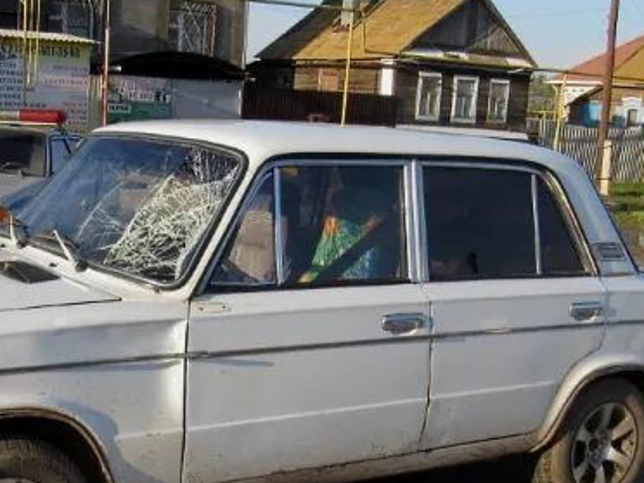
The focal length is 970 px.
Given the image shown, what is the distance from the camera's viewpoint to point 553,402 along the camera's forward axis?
4524 millimetres

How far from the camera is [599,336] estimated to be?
15.1 feet

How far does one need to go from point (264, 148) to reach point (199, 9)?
26.3 meters

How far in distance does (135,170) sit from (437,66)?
28.4 meters

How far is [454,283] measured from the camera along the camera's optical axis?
416cm

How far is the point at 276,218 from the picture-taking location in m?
3.79

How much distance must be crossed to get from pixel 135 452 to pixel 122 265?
72 centimetres

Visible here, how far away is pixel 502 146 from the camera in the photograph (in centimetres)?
453

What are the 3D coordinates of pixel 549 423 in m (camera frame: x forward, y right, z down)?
(4.54, 1.03, 0.82)

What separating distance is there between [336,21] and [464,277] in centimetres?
3062

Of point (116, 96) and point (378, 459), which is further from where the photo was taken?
point (116, 96)

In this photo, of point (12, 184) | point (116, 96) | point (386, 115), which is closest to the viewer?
point (12, 184)

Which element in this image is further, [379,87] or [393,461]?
[379,87]

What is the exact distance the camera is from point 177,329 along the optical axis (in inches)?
134

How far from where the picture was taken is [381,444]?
4.00 meters

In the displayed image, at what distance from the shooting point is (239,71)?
23993 mm

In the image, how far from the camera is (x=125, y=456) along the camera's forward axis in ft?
11.0

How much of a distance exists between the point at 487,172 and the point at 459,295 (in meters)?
0.64

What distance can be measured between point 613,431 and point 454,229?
1.41m

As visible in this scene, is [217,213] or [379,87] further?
[379,87]

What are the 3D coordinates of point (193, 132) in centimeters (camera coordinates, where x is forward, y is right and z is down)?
(405, -55, -46)

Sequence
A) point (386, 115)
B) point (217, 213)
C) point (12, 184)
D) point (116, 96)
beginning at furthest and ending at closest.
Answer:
point (386, 115) > point (116, 96) > point (12, 184) > point (217, 213)

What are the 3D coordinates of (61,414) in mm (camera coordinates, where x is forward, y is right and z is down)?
(3194, -867, 575)
